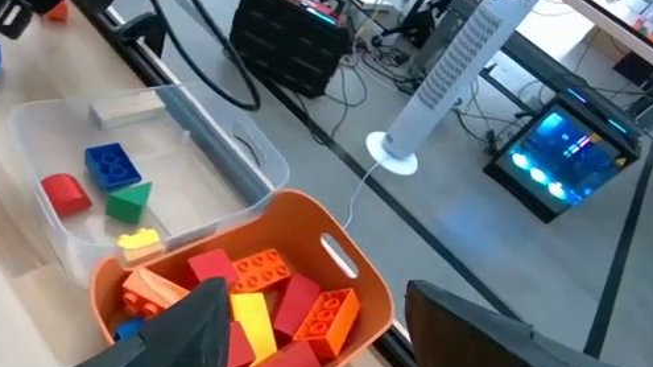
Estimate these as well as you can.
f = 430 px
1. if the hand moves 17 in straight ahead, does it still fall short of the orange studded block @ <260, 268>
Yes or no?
No
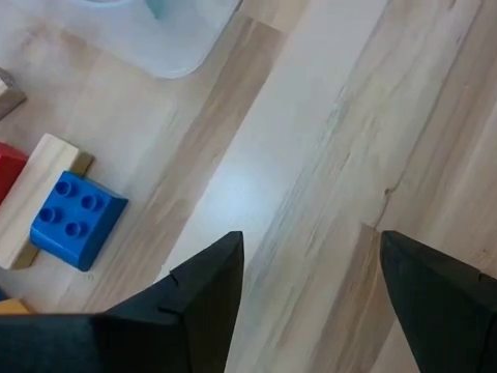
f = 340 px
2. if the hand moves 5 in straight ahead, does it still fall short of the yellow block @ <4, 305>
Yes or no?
No
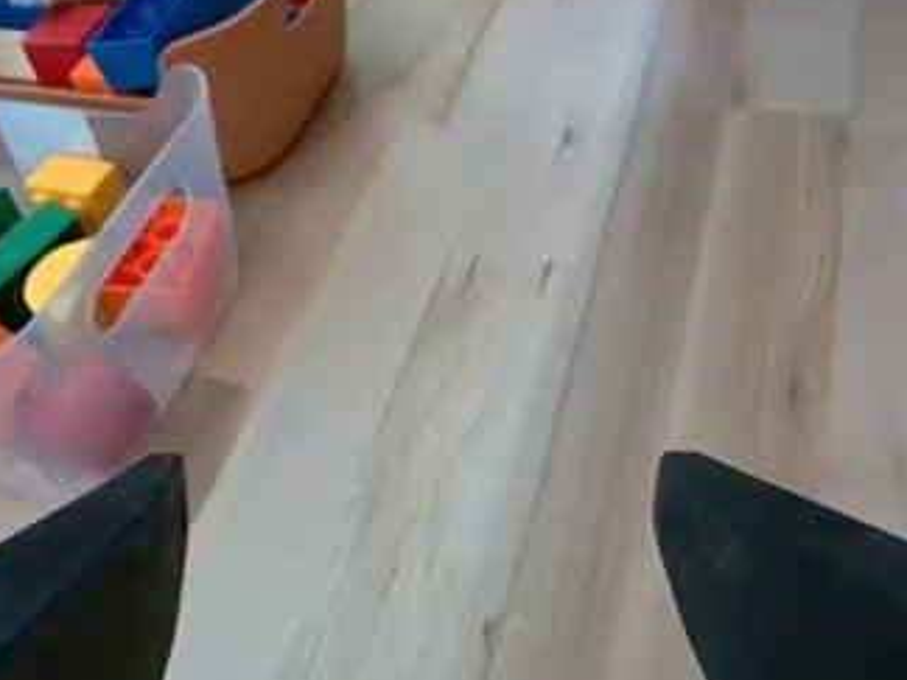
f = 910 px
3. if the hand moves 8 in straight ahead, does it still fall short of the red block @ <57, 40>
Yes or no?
Yes
